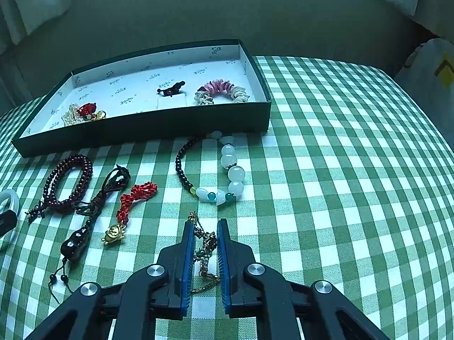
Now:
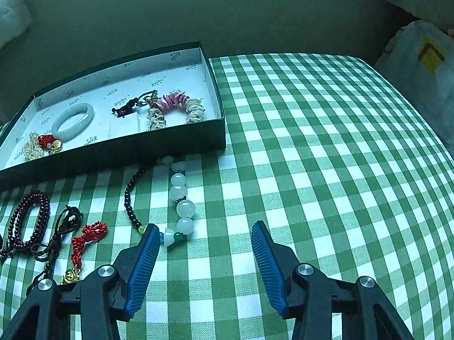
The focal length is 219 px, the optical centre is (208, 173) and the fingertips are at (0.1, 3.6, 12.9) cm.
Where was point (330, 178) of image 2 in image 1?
[355, 163]
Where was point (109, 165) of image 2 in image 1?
[158, 136]
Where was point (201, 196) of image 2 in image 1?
[248, 167]
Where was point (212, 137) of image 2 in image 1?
[259, 117]
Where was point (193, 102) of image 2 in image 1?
[239, 89]
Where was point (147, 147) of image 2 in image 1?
[197, 121]
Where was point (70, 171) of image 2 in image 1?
[115, 139]
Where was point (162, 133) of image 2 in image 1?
[213, 109]
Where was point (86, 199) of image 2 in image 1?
[134, 163]
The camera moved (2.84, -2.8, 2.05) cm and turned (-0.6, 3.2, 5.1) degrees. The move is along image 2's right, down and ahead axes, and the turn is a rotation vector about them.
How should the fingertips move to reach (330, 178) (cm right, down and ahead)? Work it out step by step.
In image 1: (355, 163)
Lens distortion: too large to triangulate
Depth: about 16.3 cm
Right of the camera: about 10.3 cm
Down from the camera: about 0.4 cm
Offset = (right, down, depth) - fingertips = (10.3, 0.4, 16.3) - (0.1, 3.6, 12.9) = (10.2, -3.2, 3.4) cm
Would closing now pinch that exact spot? no
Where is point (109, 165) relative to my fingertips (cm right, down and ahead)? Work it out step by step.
In image 1: (158, 136)
Lens distortion: too large to triangulate
Depth: about 19.0 cm
Right of the camera: about -9.2 cm
Down from the camera: about -0.7 cm
Offset = (right, down, depth) - fingertips = (-9.2, -0.7, 19.0) - (0.1, 3.6, 12.9) = (-9.3, -4.3, 6.1) cm
Would closing now pinch that exact spot? no
